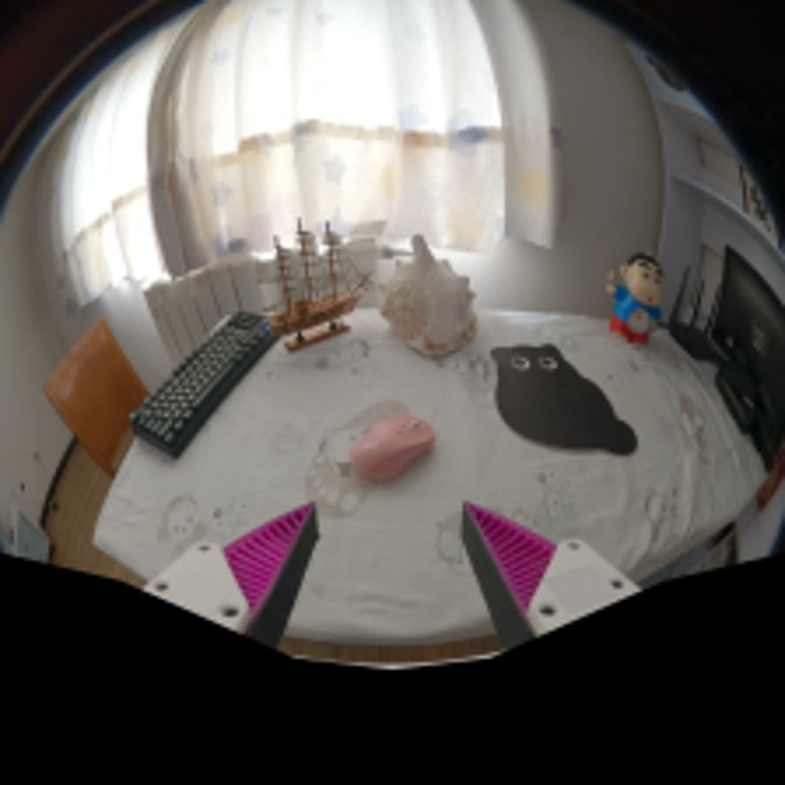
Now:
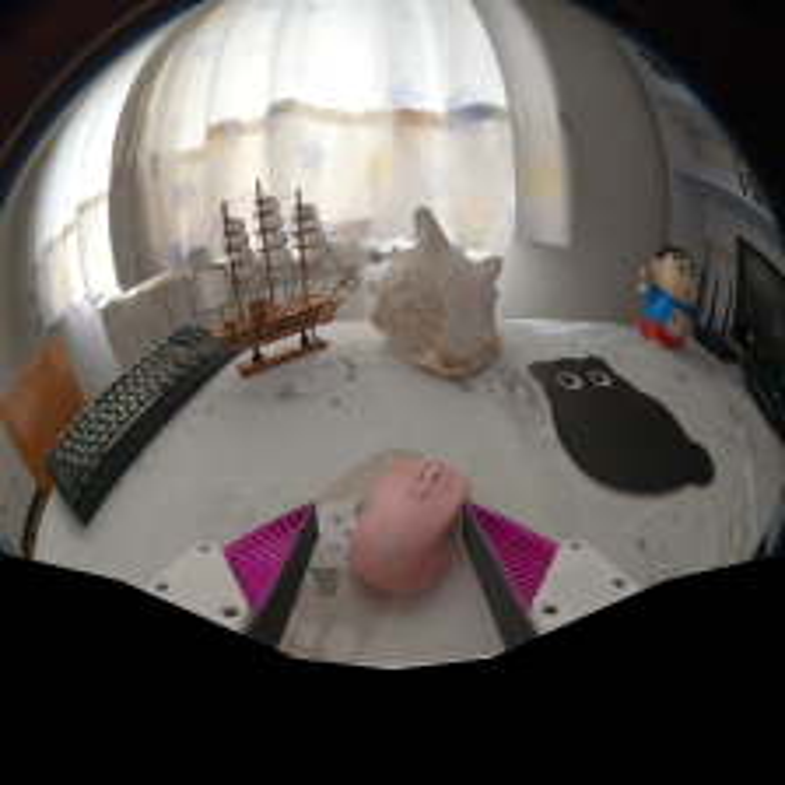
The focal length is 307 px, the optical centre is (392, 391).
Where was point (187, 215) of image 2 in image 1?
[225, 211]
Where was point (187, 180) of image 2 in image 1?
[222, 181]
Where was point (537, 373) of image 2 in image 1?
[496, 355]
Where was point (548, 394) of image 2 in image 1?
[499, 371]
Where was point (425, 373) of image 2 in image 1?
[415, 352]
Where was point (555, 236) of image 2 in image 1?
[540, 238]
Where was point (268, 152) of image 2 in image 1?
[297, 166]
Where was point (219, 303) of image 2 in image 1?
[273, 303]
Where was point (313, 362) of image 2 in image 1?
[339, 342]
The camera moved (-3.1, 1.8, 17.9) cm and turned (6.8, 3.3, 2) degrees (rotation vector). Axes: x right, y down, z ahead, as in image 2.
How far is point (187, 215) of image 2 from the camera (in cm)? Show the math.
Same point in image 1: (225, 211)
Lens distortion: too large to triangulate
Estimated depth ~ 55.2 cm
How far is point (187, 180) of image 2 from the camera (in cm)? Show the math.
Same point in image 1: (222, 181)
Lens distortion: too large to triangulate
Estimated depth ~ 49.3 cm
